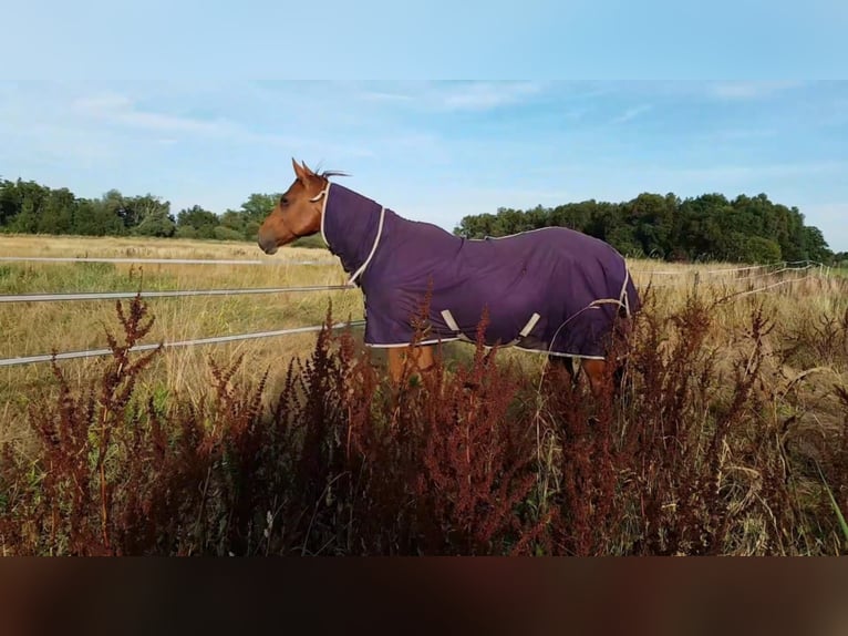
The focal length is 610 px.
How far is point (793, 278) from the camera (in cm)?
299.3
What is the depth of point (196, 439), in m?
2.53
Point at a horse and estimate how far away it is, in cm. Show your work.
Location: (463, 278)
Edge pixels: (264, 222), (626, 321)
Size in the image = √((626 − 264)² + (321 − 222)²) = 375 px
Real size ≈ 218.0 cm
Distance = focal length × real size / size in the image = 610 × 218.0 / 375 = 354.6 cm
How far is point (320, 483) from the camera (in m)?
2.69
